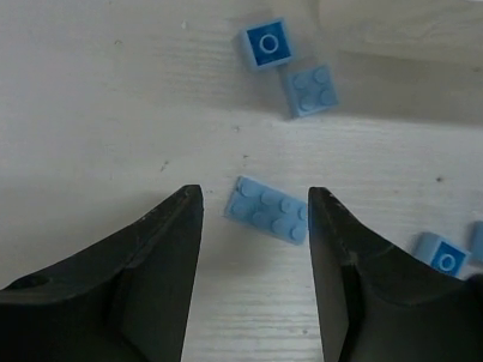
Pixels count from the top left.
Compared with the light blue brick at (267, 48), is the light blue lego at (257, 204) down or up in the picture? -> Down.
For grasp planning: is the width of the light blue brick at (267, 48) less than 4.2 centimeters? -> Yes.
